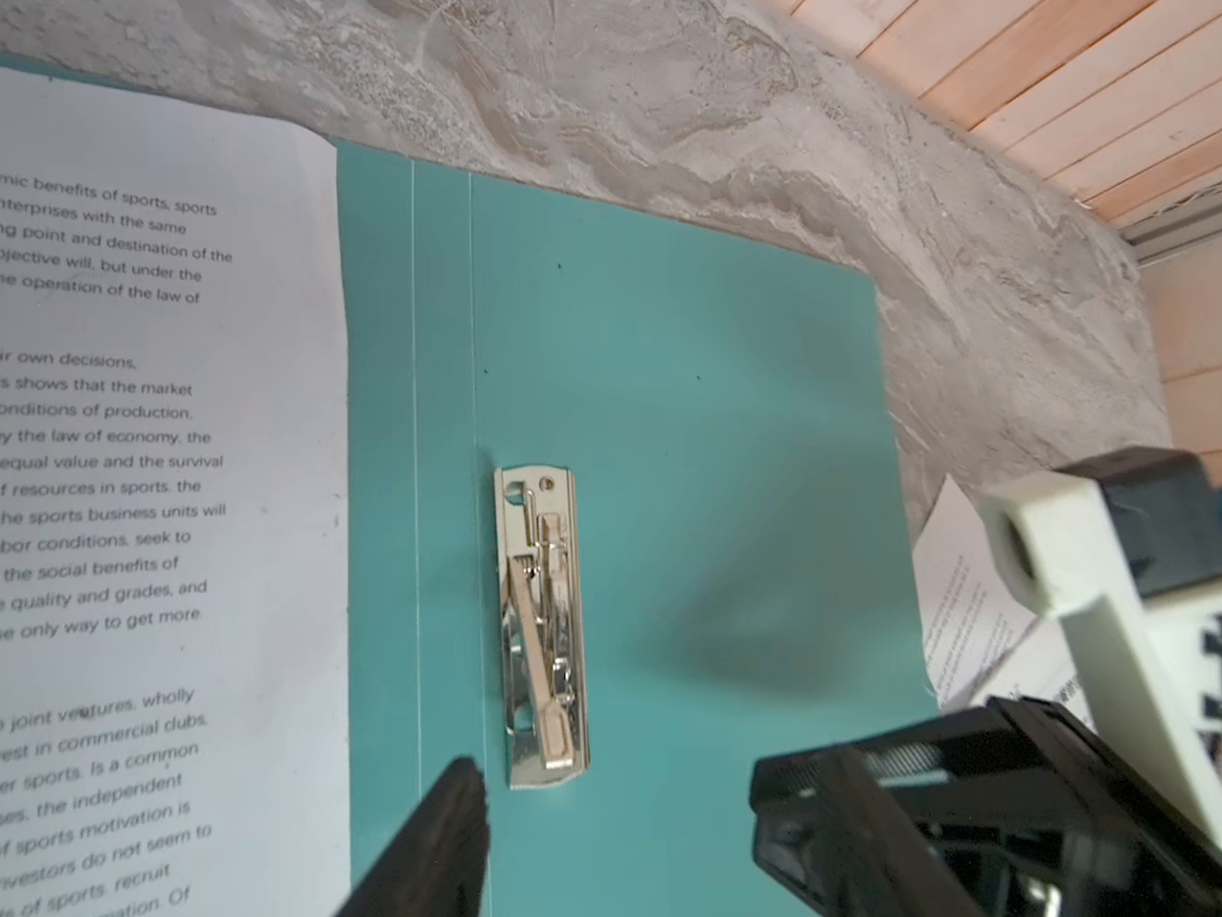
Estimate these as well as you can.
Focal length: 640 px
If the robot picked up the teal folder and carried it over to the metal clip, would it move up or down in the image? Answer: down
Check this for me: is the metal clip narrower than 5.4 centimeters? (Y/N) Answer: Y.
